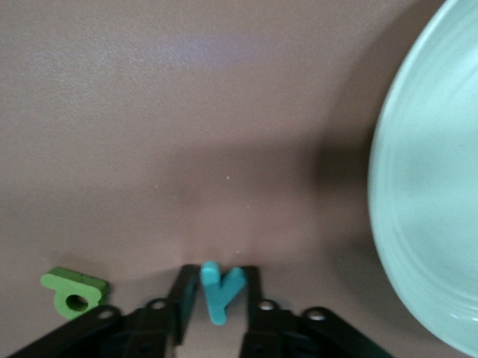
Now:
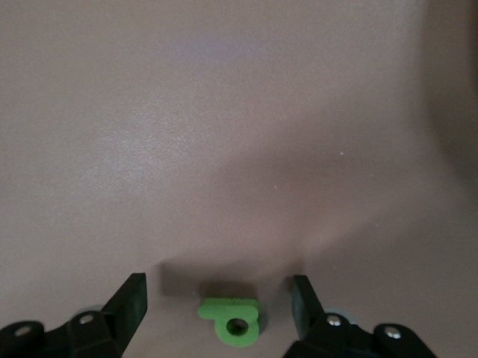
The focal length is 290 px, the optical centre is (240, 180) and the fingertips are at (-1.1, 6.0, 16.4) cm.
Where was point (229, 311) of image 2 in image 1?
[73, 287]
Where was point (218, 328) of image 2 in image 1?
[57, 299]
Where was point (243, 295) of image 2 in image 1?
[94, 275]
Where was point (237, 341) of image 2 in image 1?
[72, 315]
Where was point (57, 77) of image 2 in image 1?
out of view
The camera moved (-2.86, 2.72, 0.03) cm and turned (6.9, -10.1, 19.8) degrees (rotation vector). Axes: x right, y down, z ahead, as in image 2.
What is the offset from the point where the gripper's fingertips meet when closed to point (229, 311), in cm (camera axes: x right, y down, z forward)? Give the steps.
In image 1: (73, 287)
Lens distortion: small
Without the rotation = (73, 287) rotated by (-6.9, 10.1, -19.8) degrees = (177, 361)
Shift in x = 177 - 229 = -52 px
Pixels from centre = 177 - 240 = -63 px
Depth = (focal length * move right - pixels from centre * move ahead) / shift = (290 * (-2.86) - (-63) * 0.03) / (-52) = (-829.4 - (-1.89)) / (-52) = -827.51 / (-52) = 15.9 cm
Right of the camera ~ -0.7 cm
Down from the camera ~ 7.3 cm
Offset = (right, down, depth) - fingertips = (-0.7, 7.3, 15.9) - (-1.1, 6.0, 16.4) = (0.4, 1.3, -0.5) cm
Between the fingers? maybe
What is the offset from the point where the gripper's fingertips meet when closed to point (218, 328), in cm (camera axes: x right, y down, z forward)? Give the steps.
In image 1: (57, 299)
Lens distortion: small
Without the rotation = (57, 299) rotated by (-6.9, 10.1, -19.8) degrees = (166, 377)
Shift in x = 166 - 218 = -52 px
Pixels from centre = 166 - 240 = -74 px
Depth = (focal length * move right - pixels from centre * move ahead) / shift = (290 * (-2.86) - (-74) * 0.03) / (-52) = (-829.4 - (-2.22)) / (-52) = -827.18 / (-52) = 15.9 cm
Right of the camera = (x - centre x) * depth / focal length = (218 - 240) * 15.9 / 290 = -1.2 cm
Down from the camera = (y - centre y) * depth / focal length = (328 - 180) * 15.9 / 290 = 8.1 cm
Offset = (right, down, depth) - fingertips = (-1.2, 8.1, 15.9) - (-1.1, 6.0, 16.4) = (-0.1, 2.1, -0.5) cm
Between the fingers? no
